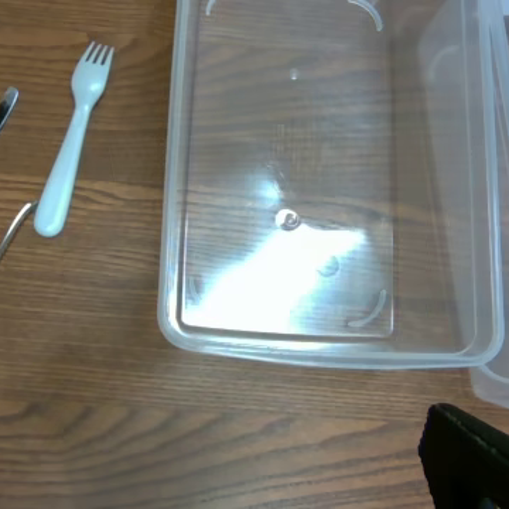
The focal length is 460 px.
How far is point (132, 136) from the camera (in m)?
0.352
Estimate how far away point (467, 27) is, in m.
0.283
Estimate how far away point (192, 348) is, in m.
0.234
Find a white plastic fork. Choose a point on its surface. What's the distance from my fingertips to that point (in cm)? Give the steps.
Where the fingertips would meet: at (197, 418), depth ≈ 9.5 cm
White plastic fork: at (91, 72), depth ≈ 35.1 cm
Forward = object depth - fingertip depth = 35.1 - 9.5 = 25.6 cm
Right of the fingertips ≈ -8.4 cm
Down from the fingertips ≈ -17.4 cm
Straight-line distance = √(forward² + right² + down²) = √(25.6² + (-8.4)² + (-17.4)²) = 32.1 cm
